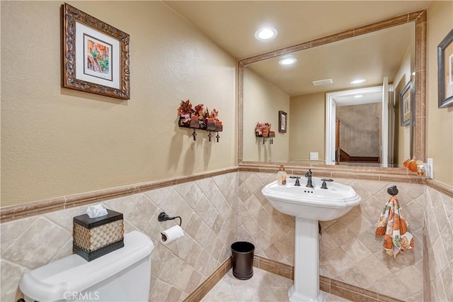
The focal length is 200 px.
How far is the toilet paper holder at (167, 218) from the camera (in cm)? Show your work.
Endpoints: (157, 216), (182, 220)
Real span ≈ 16.3 cm
Apparent span = √((182 - 157)² + (220 - 216)²) = 25 px
Distance from the camera = focal length · real span / apparent span = 200 · 16.3 / 25 = 130.4 cm
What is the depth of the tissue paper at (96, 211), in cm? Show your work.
Endpoints: (85, 213), (106, 209)
Real span ≈ 9.8 cm
Apparent span = √((106 - 85)² + (213 - 209)²) = 21 px
Distance from the camera = focal length · real span / apparent span = 200 · 9.8 / 21 = 93.3 cm
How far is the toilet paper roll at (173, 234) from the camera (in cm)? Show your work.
Endpoints: (161, 240), (183, 230)
Real span ≈ 15.4 cm
Apparent span = √((183 - 161)² + (240 - 230)²) = 24 px
Distance from the camera = focal length · real span / apparent span = 200 · 15.4 / 24 = 128.3 cm
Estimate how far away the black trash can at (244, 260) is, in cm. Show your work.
Endpoints: (242, 241), (242, 280)
Real span ≈ 37.7 cm
Apparent span = 280 - 241 = 39 px
Distance from the camera = focal length · real span / apparent span = 200 · 37.7 / 39 = 193.3 cm
